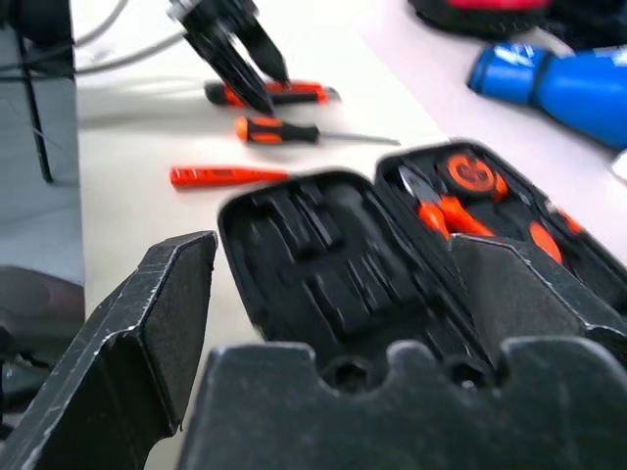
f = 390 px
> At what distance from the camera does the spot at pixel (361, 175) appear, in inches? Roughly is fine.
14 inches.
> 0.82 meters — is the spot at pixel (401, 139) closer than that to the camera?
Yes.
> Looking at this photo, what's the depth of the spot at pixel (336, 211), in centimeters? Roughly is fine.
33 centimeters.
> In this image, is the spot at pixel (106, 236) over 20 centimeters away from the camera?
Yes.
